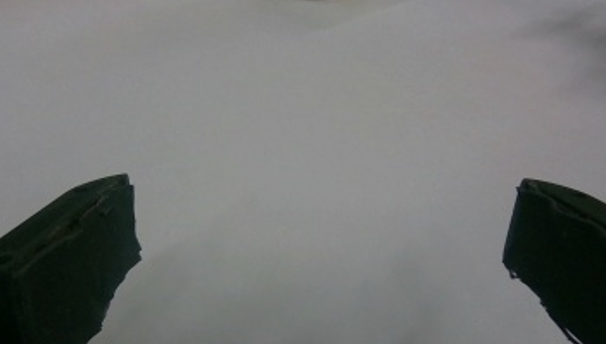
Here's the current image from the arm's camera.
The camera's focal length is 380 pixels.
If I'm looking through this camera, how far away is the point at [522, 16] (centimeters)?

38.4 cm

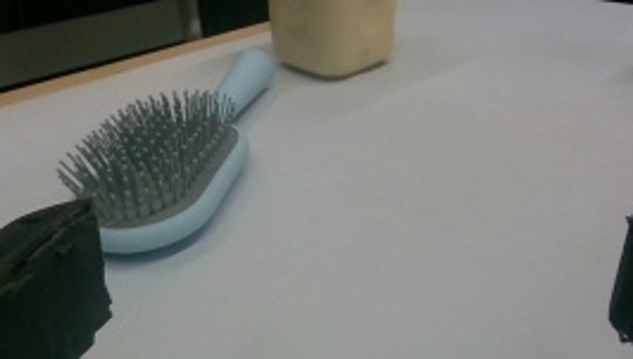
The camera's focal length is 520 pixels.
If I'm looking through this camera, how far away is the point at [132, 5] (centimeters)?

198.4 cm

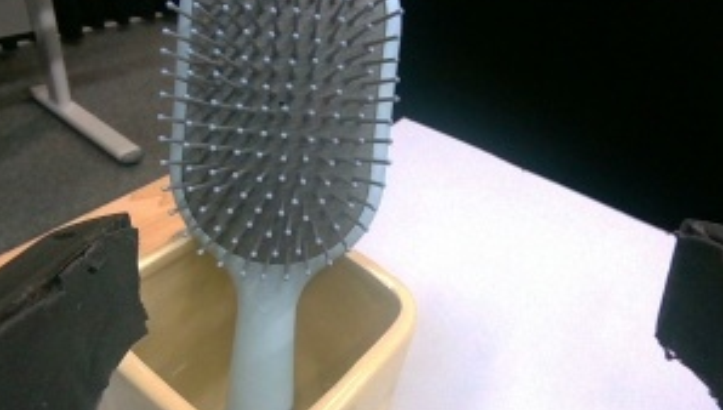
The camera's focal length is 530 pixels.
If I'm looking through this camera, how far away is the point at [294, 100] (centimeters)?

15.4 cm

